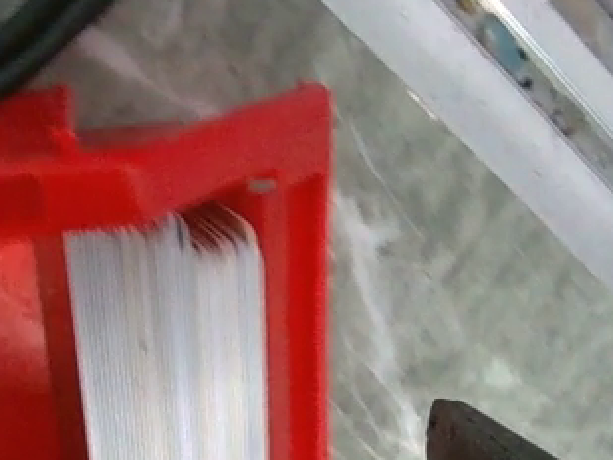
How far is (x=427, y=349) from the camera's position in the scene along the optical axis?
0.223 metres

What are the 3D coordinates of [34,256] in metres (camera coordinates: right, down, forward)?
(-0.061, 0.006, 0.187)

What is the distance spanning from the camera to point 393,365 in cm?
22.2

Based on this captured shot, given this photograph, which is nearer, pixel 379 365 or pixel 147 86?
pixel 147 86

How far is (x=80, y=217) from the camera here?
0.110 meters

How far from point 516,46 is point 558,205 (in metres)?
0.043

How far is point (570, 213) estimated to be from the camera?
9.54 inches

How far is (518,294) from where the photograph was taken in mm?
225

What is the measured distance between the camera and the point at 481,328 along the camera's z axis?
0.739 feet

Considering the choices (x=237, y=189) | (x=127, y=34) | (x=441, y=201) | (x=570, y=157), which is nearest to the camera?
(x=237, y=189)

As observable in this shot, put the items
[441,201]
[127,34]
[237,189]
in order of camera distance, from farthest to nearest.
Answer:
[441,201]
[127,34]
[237,189]

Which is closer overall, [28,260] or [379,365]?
[28,260]

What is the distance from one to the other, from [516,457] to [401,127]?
105mm

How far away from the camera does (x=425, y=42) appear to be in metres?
0.217

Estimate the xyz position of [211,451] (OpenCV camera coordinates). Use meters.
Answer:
(-0.017, 0.040, 0.152)

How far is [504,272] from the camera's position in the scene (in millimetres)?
222

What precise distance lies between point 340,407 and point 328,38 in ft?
0.301

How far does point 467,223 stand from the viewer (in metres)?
0.215

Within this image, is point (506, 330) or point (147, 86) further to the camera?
point (506, 330)

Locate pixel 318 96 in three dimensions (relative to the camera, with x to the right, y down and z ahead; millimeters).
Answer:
(2, -27, 179)

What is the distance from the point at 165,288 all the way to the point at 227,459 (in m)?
0.035

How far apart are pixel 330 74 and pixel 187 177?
0.267 feet

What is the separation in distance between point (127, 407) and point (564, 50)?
0.493ft
